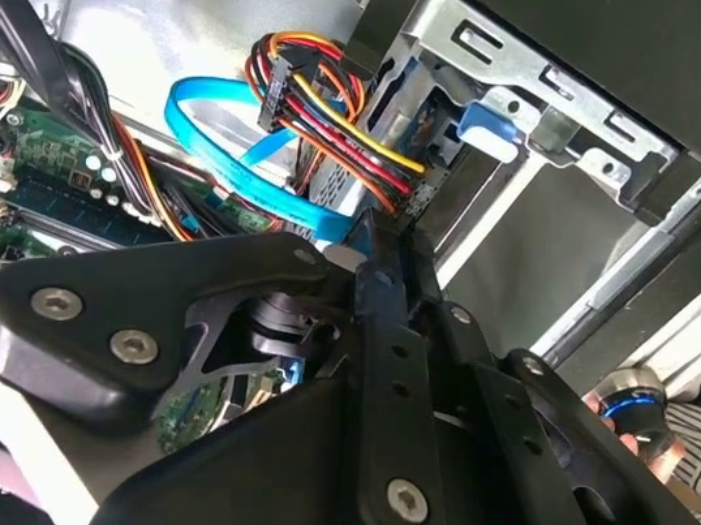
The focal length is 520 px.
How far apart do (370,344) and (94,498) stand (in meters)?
0.047

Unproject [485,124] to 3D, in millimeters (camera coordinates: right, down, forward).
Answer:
(36, -36, 137)

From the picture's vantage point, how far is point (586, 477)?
9.7 centimetres

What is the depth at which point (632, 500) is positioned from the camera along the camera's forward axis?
3.44 inches

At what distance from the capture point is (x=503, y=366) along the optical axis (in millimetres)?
116

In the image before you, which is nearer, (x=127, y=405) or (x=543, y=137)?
(x=127, y=405)

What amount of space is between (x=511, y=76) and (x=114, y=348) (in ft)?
0.341

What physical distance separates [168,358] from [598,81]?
0.110 meters

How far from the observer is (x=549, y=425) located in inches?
4.12

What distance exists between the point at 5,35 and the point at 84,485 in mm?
152

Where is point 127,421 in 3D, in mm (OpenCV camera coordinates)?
(-30, 21, 68)

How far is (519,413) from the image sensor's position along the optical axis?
3.55 inches

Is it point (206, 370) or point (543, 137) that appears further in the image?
point (543, 137)

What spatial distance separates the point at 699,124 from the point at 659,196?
0.075ft

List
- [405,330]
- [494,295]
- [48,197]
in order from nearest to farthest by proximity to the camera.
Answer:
[405,330]
[494,295]
[48,197]

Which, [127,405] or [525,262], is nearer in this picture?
[127,405]

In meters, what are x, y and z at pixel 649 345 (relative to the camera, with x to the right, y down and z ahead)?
(0.244, 0.068, 0.416)

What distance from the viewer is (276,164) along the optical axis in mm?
299

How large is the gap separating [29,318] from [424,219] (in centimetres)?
11.8

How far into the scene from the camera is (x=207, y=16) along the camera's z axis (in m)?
0.266

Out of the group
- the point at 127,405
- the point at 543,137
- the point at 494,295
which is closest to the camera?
the point at 127,405

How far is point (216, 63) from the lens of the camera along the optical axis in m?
0.279

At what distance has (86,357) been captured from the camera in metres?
0.066
